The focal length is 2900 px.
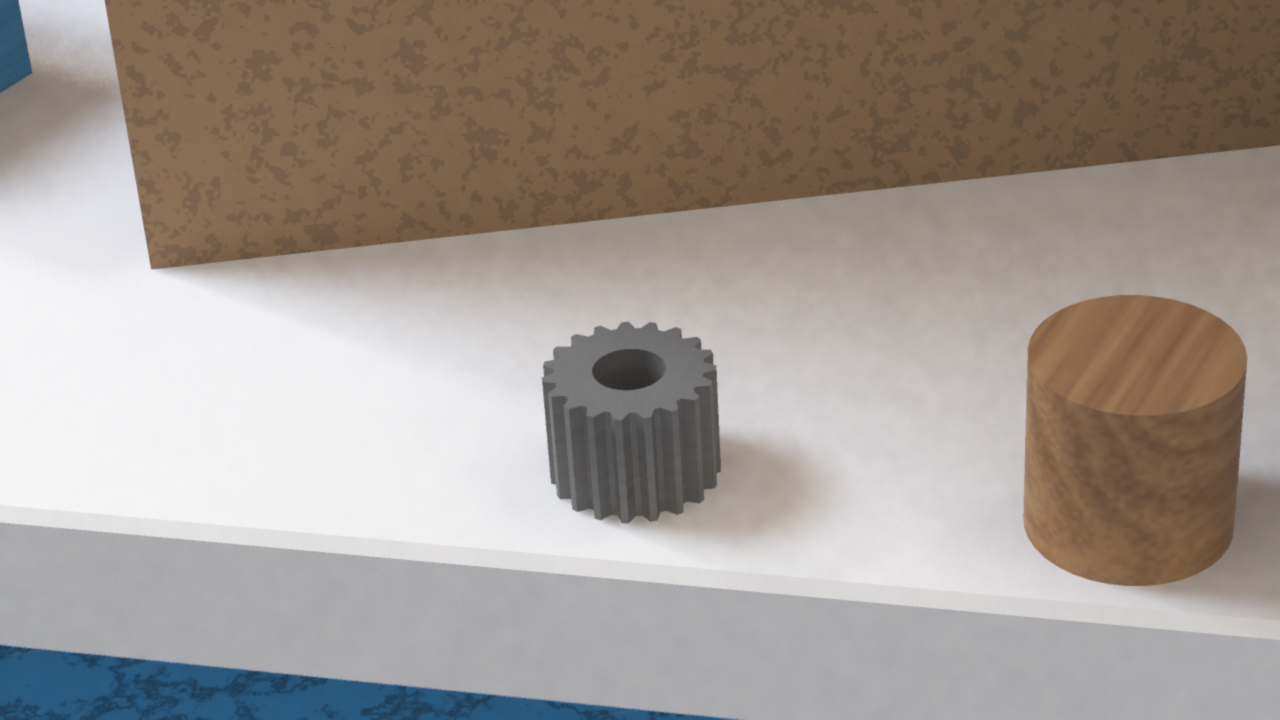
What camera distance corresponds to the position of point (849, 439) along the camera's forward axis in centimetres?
47.3

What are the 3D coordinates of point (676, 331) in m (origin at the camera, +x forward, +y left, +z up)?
(0.466, -0.006, 0.005)

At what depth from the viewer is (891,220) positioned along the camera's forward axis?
529 mm

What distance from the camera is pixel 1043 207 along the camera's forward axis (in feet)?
1.739

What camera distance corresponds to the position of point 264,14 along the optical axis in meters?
0.503

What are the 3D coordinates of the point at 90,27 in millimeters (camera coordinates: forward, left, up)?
(611, 116, 70)

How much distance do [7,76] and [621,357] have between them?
0.186 meters

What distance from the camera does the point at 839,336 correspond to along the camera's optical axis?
1.635ft

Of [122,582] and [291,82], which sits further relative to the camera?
[291,82]

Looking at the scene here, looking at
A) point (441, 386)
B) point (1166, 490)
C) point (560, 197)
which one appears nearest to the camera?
point (1166, 490)

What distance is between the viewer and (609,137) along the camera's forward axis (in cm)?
52.5

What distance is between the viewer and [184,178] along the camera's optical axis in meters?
0.519

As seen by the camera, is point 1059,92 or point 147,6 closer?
point 147,6

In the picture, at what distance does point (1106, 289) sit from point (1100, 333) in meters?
0.069

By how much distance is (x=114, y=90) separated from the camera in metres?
0.587

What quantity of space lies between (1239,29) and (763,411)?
0.401 feet

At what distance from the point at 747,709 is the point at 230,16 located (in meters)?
0.151
